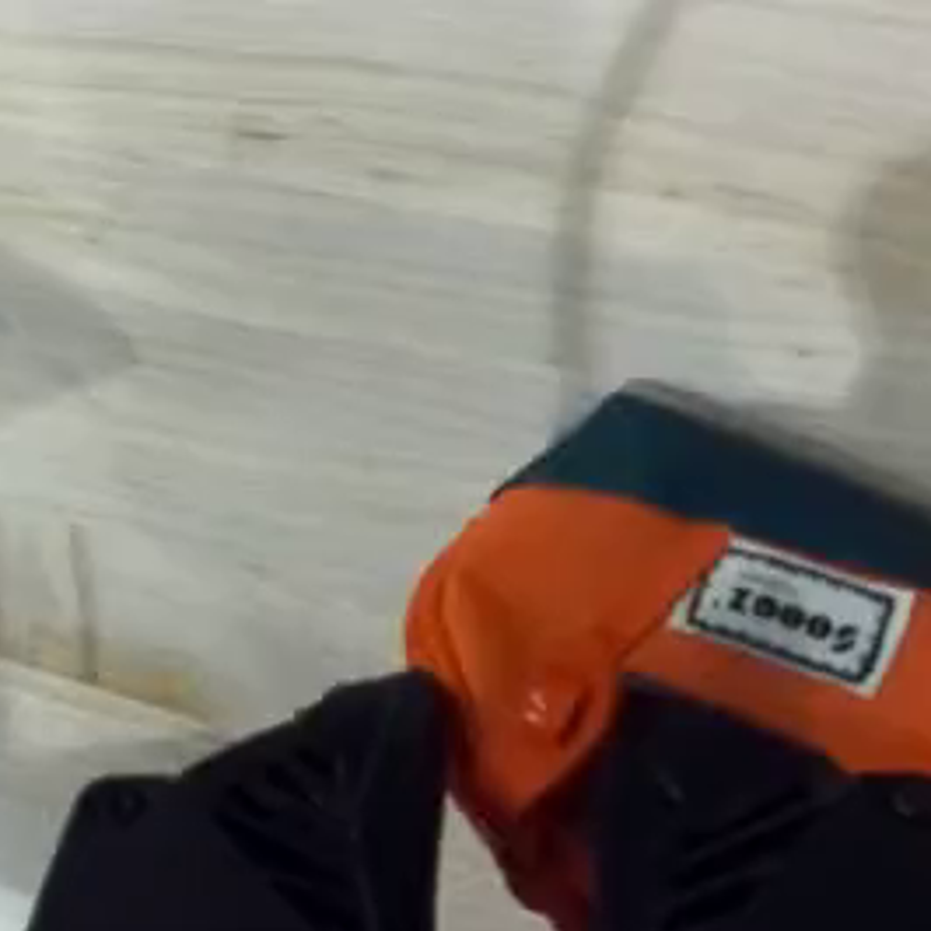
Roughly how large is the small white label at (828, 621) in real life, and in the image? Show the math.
Physical size ≈ 3.5 cm
Endpoints: (703, 578), (898, 646)
Apparent size = √((898 - 703)² + (646 - 578)²) = 207 px
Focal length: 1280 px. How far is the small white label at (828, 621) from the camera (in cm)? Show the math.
Distance from the camera = focal length × physical size / apparent size = 1280 × 3.5 / 207 = 21.6 cm
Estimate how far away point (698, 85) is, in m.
0.232
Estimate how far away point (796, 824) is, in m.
0.135
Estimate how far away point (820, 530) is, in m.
0.231
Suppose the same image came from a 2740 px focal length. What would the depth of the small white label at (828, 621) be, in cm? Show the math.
Distance from the camera = focal length × physical size / apparent size = 2740 × 3.5 / 207 = 46.3 cm
